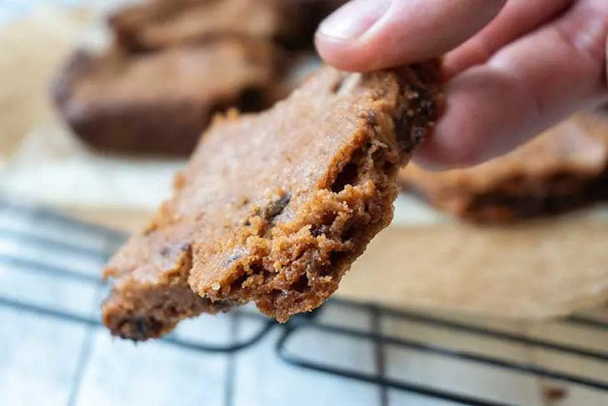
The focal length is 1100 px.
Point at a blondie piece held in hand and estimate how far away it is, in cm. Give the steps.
Pixel: (276, 203)
Endpoints: (111, 328), (436, 77)
Size in the image = √((436 − 111)² + (328 − 77)²) = 411 px
Real size ≈ 7.2 cm
Depth = focal length × real size ÷ size in the image = 1100 × 7.2 ÷ 411 = 19.3 cm
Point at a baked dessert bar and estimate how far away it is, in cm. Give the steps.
Pixel: (162, 93)
Endpoints: (61, 112), (276, 72)
Size in the image = √((276 − 61)² + (112 − 72)²) = 219 px
Real size ≈ 6.5 cm
Depth = focal length × real size ÷ size in the image = 1100 × 6.5 ÷ 219 = 32.6 cm
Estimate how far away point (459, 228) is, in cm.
28.6
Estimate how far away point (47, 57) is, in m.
0.37
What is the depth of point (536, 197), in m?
0.28
